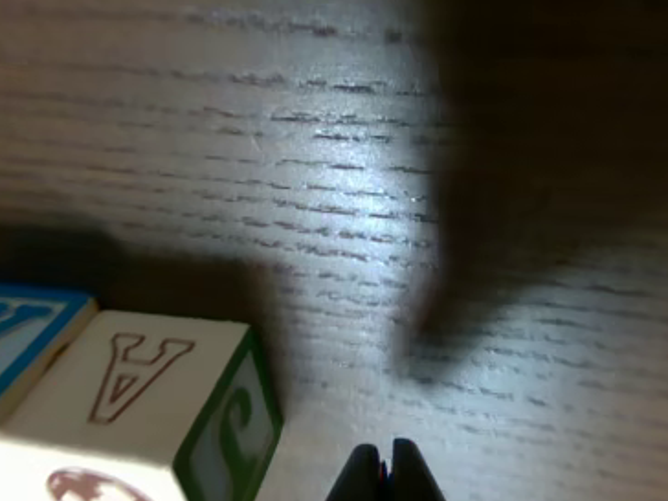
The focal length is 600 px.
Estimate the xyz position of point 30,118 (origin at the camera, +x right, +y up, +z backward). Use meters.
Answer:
(-0.045, 0.019, -0.091)

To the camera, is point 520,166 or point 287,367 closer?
point 520,166

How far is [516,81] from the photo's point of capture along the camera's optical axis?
0.07 m

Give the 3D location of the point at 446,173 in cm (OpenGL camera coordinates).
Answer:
(1.5, 1.0, -7.6)

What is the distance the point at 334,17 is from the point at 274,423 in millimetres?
74

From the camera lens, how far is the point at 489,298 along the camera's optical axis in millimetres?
86

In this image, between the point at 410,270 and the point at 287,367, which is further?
the point at 287,367

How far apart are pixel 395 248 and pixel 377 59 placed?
0.088ft

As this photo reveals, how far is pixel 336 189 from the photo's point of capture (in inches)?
3.26

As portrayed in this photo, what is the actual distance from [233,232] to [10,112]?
3.7 centimetres

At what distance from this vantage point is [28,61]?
86 millimetres

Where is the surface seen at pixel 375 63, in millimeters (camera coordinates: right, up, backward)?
(5, 22, -71)

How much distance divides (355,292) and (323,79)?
3.3 cm

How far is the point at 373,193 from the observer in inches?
3.21

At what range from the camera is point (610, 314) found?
0.08 m

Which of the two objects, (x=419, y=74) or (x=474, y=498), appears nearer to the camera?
(x=419, y=74)

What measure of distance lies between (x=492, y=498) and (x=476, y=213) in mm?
65

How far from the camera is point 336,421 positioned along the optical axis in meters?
0.11

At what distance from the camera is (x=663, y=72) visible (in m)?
0.06

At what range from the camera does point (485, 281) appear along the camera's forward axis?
8.4 cm

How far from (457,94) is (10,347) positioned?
0.265 ft
